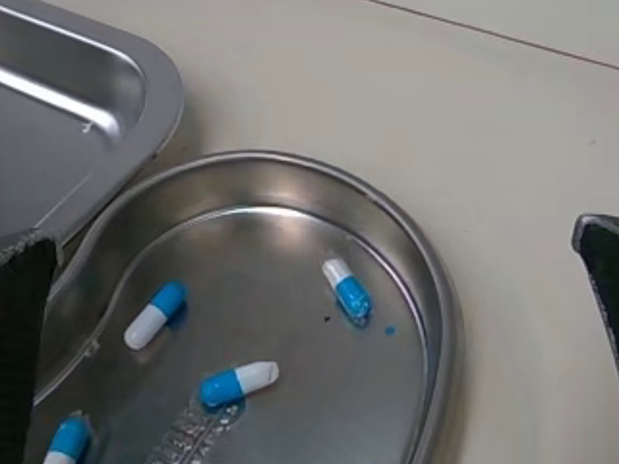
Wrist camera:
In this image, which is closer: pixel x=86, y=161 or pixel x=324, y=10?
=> Should be pixel x=86, y=161.
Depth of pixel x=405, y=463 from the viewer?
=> I'd say 17.8 cm.
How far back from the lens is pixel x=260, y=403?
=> Pixel x=260, y=403 sits about 20.1 cm away.
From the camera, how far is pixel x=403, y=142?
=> Its depth is about 25.8 cm.
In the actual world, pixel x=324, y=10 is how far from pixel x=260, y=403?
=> I get 17.9 cm.
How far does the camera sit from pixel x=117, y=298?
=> About 21.7 cm from the camera.
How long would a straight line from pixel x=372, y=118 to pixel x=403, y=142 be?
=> Best guess: 1.6 cm.
